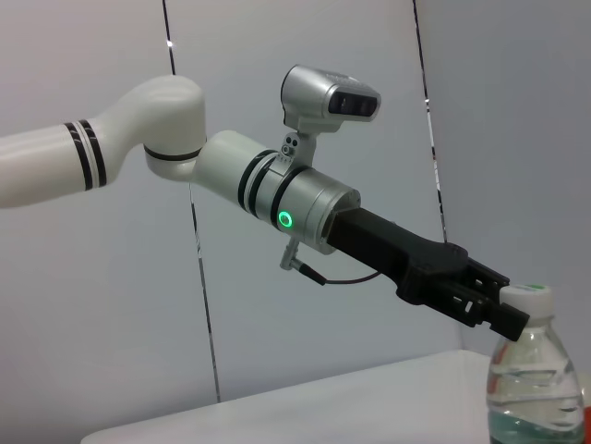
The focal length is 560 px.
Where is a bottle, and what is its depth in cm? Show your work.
Position in the image: (536, 388)
Edges: (489, 364), (572, 364)
Size in pixels = 572 - 489 = 83 px
Physical size ≈ 5.2 cm
Depth = focal length * physical size / size in pixels = 560 * 5.2 / 83 = 35.1 cm
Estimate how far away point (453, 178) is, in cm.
89.3
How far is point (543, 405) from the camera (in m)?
0.347
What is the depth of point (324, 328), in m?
0.878
